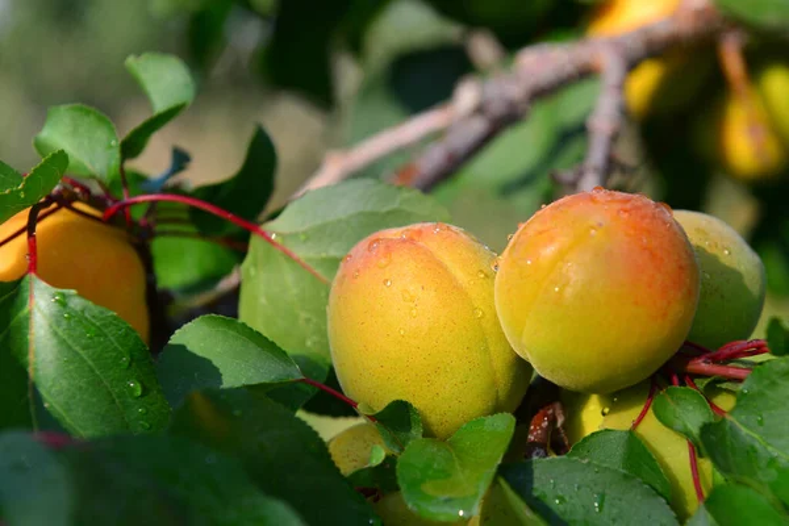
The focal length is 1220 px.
For my lab report, what is the width of the apricot seen at (422,326), in metres? Tell me briefly.
Approximately 0.046 meters.
how long is the red stem seen at (212,212)
Answer in metres. Tell me briefly.
close to 0.057 meters
How far away does the red stem seen at (212,212) sit from the point where this was shot, in metres? Tell me briefly.
Estimated at 0.331 meters.
